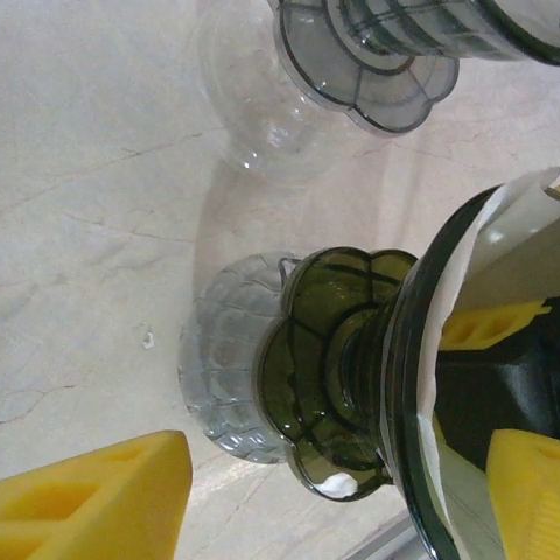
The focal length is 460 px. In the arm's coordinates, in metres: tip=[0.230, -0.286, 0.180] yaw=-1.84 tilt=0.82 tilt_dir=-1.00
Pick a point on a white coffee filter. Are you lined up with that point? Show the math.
White coffee filter: at (540, 250)
Where the gripper would land if it went straight down: (145, 388)
Gap right in the image ~ 0.072 m
Gap up in the image ~ 0.049 m
Image right, in the arm's axes = (cos(yaw), sin(yaw)) = (cos(-1.84), sin(-1.84)) = (-0.266, -0.964)
Image up, in the arm's axes = (-sin(yaw), cos(yaw)) = (0.964, -0.266)
Move = gap right * image right + gap up * image up = 0.072 * (-0.266, -0.964) + 0.049 * (0.964, -0.266) = (0.028, -0.082) m
Target = tip + move = (0.230, -0.286) + (0.028, -0.082) = (0.258, -0.368) m
Distance to move = sqrt(0.028**2 + (-0.082)**2) = 0.087 m
Lined up (within 0.02 m)? 0.087 >= 0.02, so no
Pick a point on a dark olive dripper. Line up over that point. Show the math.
Dark olive dripper: at (331, 386)
Where the gripper would land if it went straight down: (145, 388)
Gap right in the image ~ 0.040 m
Gap up in the image ~ 0.006 m
Image right, in the arm's axes = (cos(yaw), sin(yaw)) = (cos(-1.84), sin(-1.84)) = (-0.266, -0.964)
Image up, in the arm's axes = (-sin(yaw), cos(yaw)) = (0.964, -0.266)
Move = gap right * image right + gap up * image up = 0.040 * (-0.266, -0.964) + 0.006 * (0.964, -0.266) = (-0.005, -0.040) m
Target = tip + move = (0.230, -0.286) + (-0.005, -0.040) = (0.225, -0.326) m
Distance to move = sqrt((-0.005)**2 + (-0.040)**2) = 0.040 m
Lined up before moving (within 0.02 m)? 0.040 >= 0.02, so no
